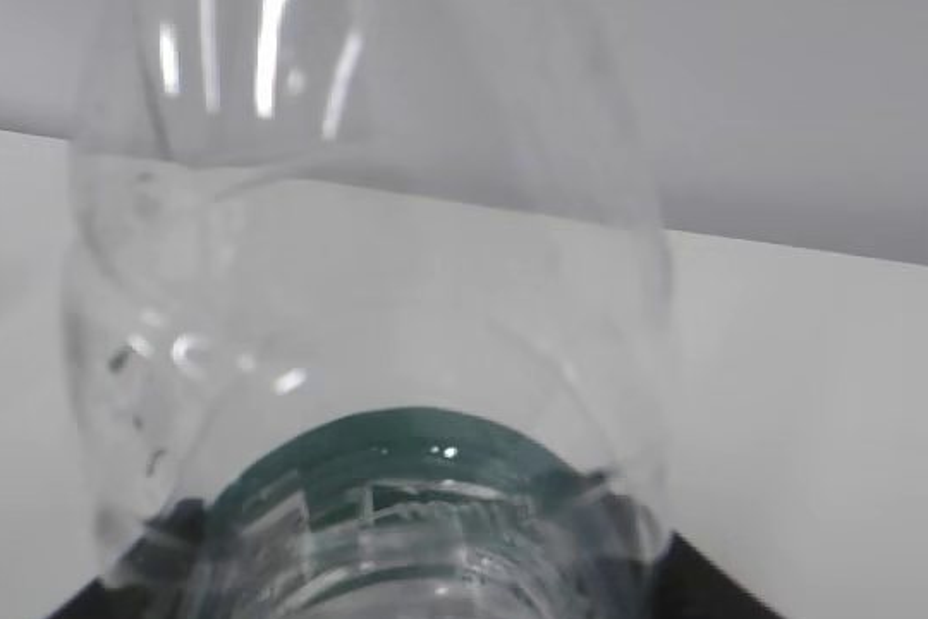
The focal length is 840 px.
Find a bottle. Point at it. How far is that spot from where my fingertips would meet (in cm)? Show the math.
Where the fingertips would meet: at (403, 541), depth ~ 12.1 cm
Bottle: at (375, 327), depth ~ 31.5 cm
Ahead = object depth - fingertip depth = 31.5 - 12.1 = 19.4 cm
Right of the fingertips ~ -1.2 cm
Down from the fingertips ~ -3.9 cm
Straight-line distance = sqrt(ahead**2 + right**2 + down**2) = sqrt(19.4**2 + (-1.2)**2 + (-3.9)**2) = 19.8 cm
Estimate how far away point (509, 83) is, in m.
0.359
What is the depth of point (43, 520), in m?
0.239
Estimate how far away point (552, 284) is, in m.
0.325
